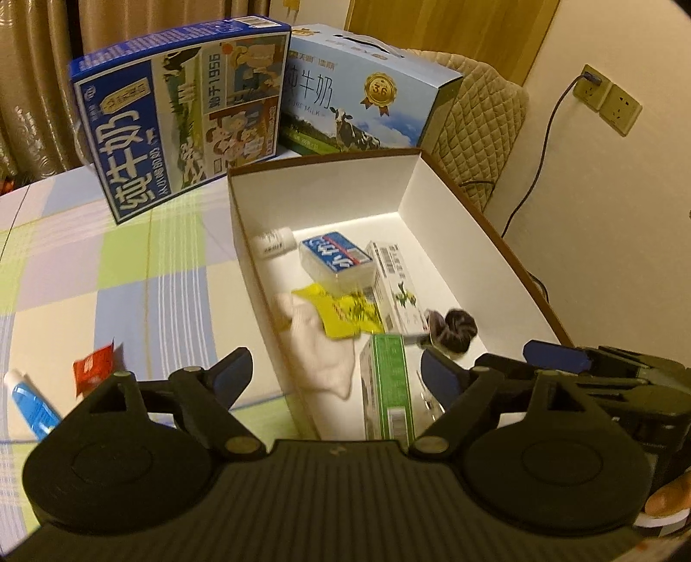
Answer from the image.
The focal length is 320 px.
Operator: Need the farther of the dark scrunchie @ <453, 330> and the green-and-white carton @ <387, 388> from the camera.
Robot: The dark scrunchie is the farther one.
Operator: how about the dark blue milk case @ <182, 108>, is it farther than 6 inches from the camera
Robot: yes
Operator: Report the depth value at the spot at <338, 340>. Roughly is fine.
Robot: About 31 centimetres.
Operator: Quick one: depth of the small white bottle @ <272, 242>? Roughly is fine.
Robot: Maybe 37 centimetres.
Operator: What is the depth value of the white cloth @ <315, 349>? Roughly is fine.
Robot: Estimated at 28 centimetres.
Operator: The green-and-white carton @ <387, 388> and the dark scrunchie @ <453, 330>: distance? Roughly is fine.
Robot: Around 11 centimetres, point to point.
